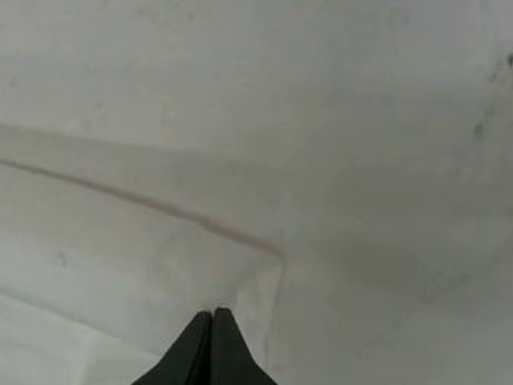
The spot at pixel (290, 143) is 0 centimetres above the table.
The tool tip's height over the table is 5 centimetres.
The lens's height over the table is 16 centimetres.
